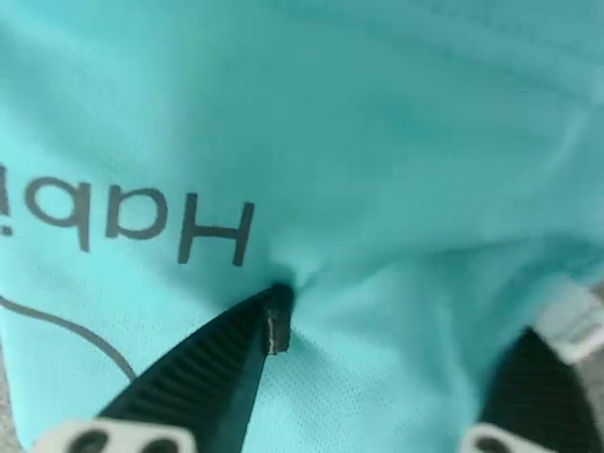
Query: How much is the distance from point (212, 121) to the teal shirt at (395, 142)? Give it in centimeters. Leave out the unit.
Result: 4.5
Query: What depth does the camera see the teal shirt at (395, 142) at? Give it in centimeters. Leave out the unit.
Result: 10.3
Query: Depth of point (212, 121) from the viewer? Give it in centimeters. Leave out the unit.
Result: 10.5
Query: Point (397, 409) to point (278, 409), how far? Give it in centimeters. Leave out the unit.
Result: 3.6
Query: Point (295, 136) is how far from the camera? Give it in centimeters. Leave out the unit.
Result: 10.6
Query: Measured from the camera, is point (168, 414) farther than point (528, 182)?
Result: No.
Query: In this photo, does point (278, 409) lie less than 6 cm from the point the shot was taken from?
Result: No.
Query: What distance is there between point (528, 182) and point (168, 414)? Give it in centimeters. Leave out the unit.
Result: 9.5
